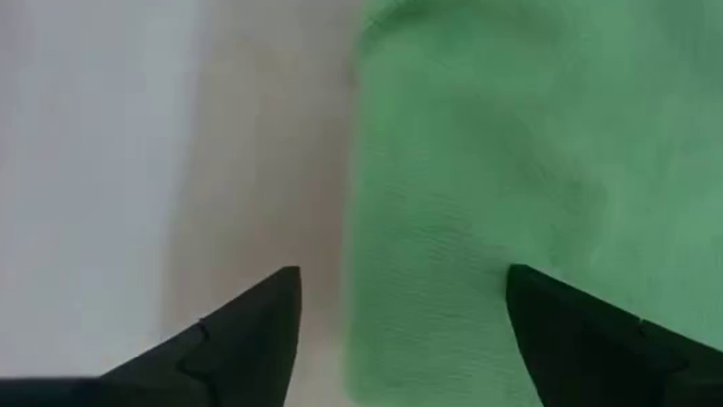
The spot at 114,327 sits 12.9 centimetres from the camera.
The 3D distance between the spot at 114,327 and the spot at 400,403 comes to 8.9 centimetres.
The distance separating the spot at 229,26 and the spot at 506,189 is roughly 9.4 centimetres.
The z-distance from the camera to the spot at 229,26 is 12.8 centimetres.
